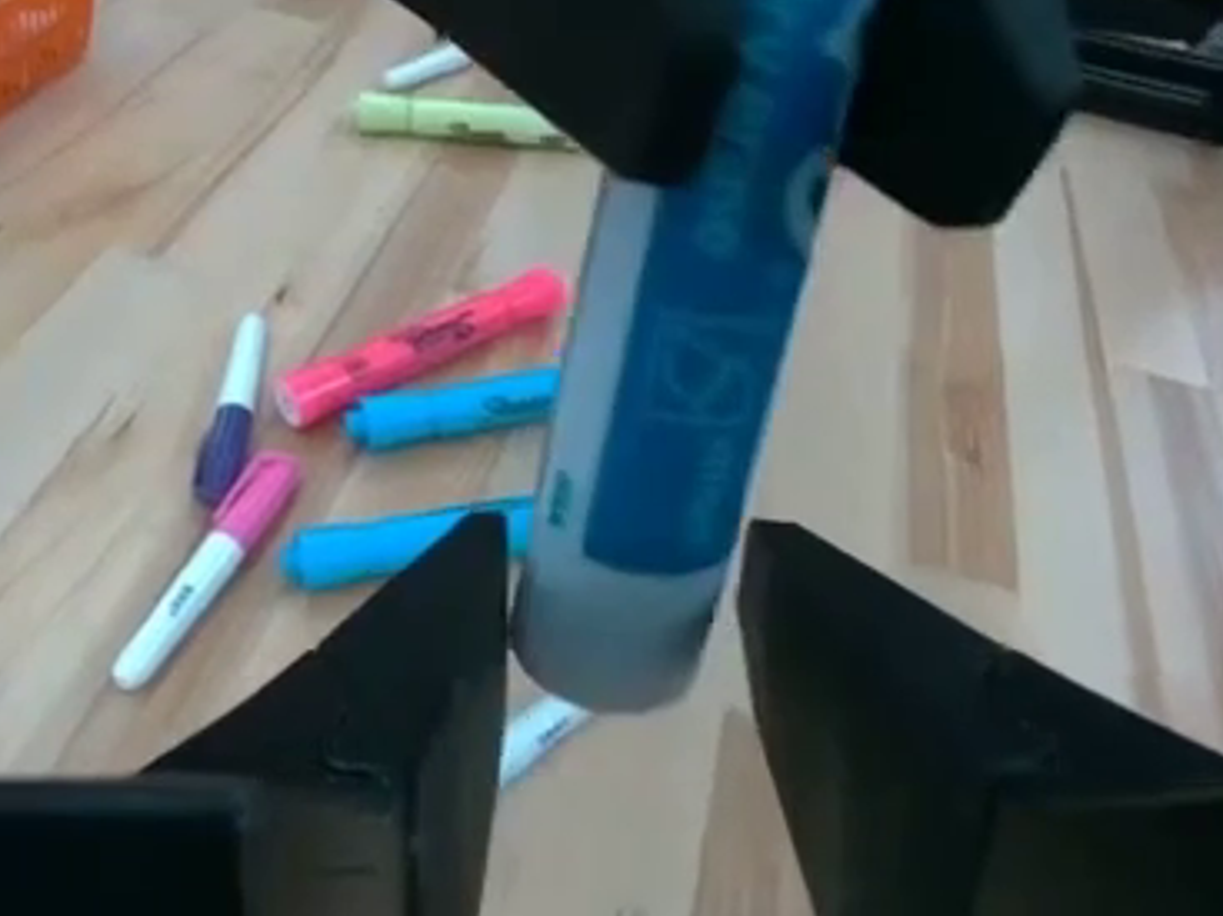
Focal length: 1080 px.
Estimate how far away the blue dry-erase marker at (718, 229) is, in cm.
8.1
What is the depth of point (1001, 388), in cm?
42.9
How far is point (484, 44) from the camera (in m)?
0.082
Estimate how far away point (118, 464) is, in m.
0.346
